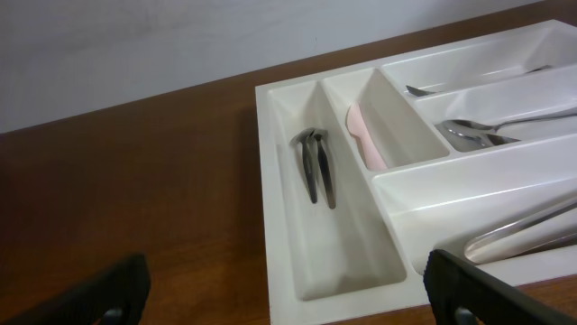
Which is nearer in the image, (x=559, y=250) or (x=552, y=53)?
(x=559, y=250)

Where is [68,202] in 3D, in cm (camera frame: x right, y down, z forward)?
(-29.2, 5.2, 38.3)

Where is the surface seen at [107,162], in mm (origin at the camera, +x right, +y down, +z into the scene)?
(-274, 0, 438)

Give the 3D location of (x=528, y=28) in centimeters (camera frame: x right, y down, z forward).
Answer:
(33.5, -18.9, 40.6)

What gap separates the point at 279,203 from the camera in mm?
251

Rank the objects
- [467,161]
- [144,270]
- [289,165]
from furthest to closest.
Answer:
[289,165] > [467,161] > [144,270]

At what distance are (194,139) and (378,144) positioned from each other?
0.266m

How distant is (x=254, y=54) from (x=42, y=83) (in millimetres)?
403

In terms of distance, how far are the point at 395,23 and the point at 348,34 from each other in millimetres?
98

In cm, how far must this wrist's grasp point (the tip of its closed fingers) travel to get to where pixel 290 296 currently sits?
10.7

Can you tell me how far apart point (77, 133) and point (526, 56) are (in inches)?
29.16

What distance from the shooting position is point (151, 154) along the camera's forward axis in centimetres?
43.2

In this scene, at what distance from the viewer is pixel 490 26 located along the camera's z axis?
55.1 centimetres

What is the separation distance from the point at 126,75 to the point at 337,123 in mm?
451

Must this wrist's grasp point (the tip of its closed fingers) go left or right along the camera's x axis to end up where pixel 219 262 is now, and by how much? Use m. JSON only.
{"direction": "left", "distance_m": 0.065}

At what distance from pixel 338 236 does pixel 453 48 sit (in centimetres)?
32.0

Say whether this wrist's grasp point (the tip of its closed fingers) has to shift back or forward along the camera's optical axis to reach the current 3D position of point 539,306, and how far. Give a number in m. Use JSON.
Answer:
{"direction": "back", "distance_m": 0.035}

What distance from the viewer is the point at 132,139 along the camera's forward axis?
0.475 meters

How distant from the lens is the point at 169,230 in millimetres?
316

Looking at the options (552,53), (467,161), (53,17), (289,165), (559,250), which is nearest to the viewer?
(559,250)

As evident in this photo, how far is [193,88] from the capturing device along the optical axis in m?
0.582

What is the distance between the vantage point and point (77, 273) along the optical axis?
0.967 ft

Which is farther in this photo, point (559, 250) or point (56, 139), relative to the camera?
point (56, 139)

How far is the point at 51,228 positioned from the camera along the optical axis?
1.153 ft

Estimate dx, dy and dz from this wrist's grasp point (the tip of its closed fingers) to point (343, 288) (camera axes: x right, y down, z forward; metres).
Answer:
(0.044, 0.067, 0.139)

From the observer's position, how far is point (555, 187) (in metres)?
0.269

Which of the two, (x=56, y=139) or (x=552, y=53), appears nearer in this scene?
(x=552, y=53)
